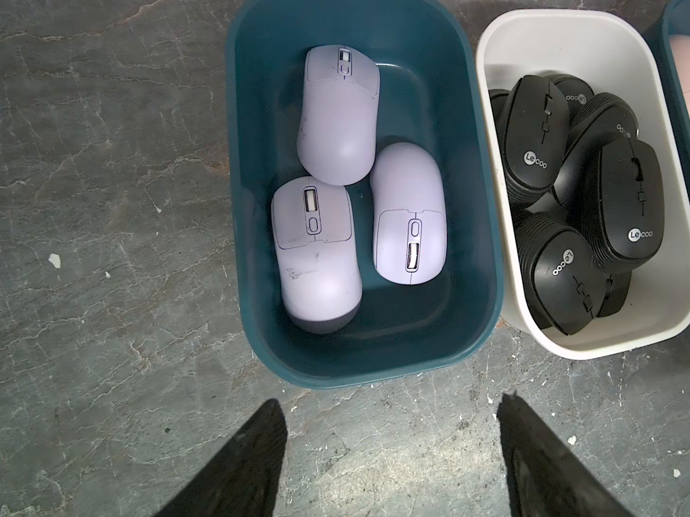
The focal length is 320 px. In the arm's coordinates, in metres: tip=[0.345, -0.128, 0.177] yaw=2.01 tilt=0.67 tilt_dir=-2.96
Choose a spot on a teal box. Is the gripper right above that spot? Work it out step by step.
Teal box: pixel (418, 327)
Where the gripper would land: (357, 354)
Offset right in the image ~ 0.051 m
Offset up in the image ~ 0.015 m
Image right, in the arm's axes = (cos(yaw), sin(yaw)) = (cos(2.01), sin(2.01)) = (-0.425, 0.905)
Image up, in the arm's axes = (-sin(yaw), cos(yaw)) = (-0.905, -0.425)
Move = offset right * image right + offset up * image up = 0.051 * (-0.425, 0.905) + 0.015 * (-0.905, -0.425) = (-0.035, 0.040) m
Goal = tip + move = (0.345, -0.128) + (-0.035, 0.040) = (0.310, -0.088) m
Length of the move = sqrt((-0.035)**2 + 0.040**2) = 0.053 m
Lined up (within 0.02 m)? 0.053 >= 0.02, so no
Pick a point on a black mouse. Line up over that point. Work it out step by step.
Black mouse: pixel (532, 123)
Where the gripper would land: (357, 354)
Offset right in the image ~ 0.128 m
Offset up in the image ~ 0.157 m
Image right, in the arm's axes = (cos(yaw), sin(yaw)) = (cos(2.01), sin(2.01)) = (-0.425, 0.905)
Image up, in the arm's axes = (-sin(yaw), cos(yaw)) = (-0.905, -0.425)
Move = offset right * image right + offset up * image up = 0.128 * (-0.425, 0.905) + 0.157 * (-0.905, -0.425) = (-0.196, 0.049) m
Goal = tip + move = (0.345, -0.128) + (-0.196, 0.049) = (0.149, -0.079) m
Length of the move = sqrt((-0.196)**2 + 0.049**2) = 0.202 m
Already lined up (within 0.02 m)? 0.202 >= 0.02, so no
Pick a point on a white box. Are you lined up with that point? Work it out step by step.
White box: pixel (586, 45)
Where the gripper would land: (357, 354)
Offset right in the image ~ 0.196 m
Offset up in the image ~ 0.239 m
Image right, in the arm's axes = (cos(yaw), sin(yaw)) = (cos(2.01), sin(2.01)) = (-0.425, 0.905)
Image up, in the arm's axes = (-sin(yaw), cos(yaw)) = (-0.905, -0.425)
Move = offset right * image right + offset up * image up = 0.196 * (-0.425, 0.905) + 0.239 * (-0.905, -0.425) = (-0.300, 0.076) m
Goal = tip + move = (0.345, -0.128) + (-0.300, 0.076) = (0.045, -0.052) m
Length of the move = sqrt((-0.300)**2 + 0.076**2) = 0.309 m
Lined up (within 0.02 m)? 0.309 >= 0.02, so no
